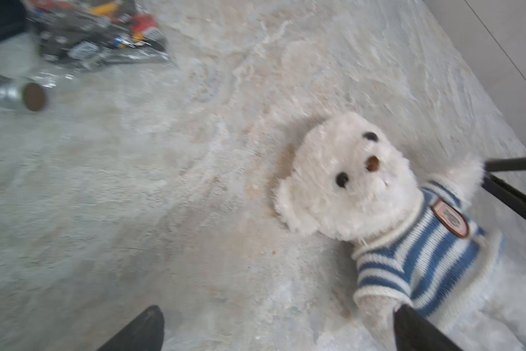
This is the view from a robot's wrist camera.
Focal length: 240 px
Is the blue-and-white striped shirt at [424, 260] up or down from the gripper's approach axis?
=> down
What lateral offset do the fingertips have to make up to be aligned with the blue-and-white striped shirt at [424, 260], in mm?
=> right by 133
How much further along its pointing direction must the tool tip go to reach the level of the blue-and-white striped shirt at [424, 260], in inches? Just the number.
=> 3.8
